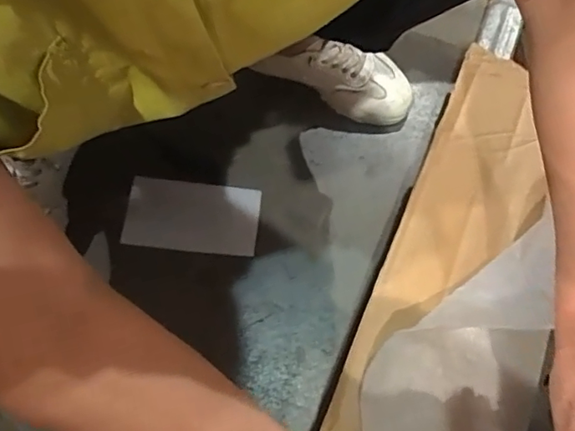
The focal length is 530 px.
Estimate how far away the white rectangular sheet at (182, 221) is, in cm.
58.8
